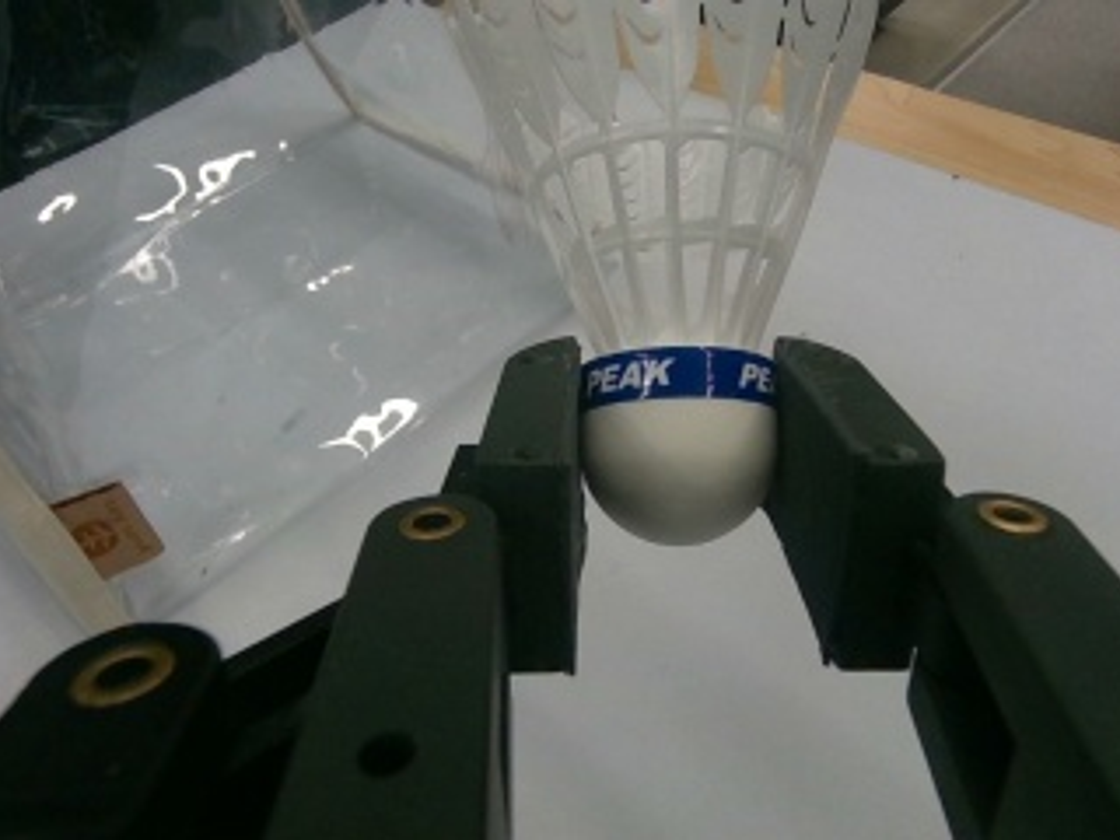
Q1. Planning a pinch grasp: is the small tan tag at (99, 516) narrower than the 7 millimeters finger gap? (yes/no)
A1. no

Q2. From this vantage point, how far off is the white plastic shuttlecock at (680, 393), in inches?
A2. 3.9 inches

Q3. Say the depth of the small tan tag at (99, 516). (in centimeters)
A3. 21.0 centimeters

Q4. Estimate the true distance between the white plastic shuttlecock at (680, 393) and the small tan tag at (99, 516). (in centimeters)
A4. 19.1 centimeters

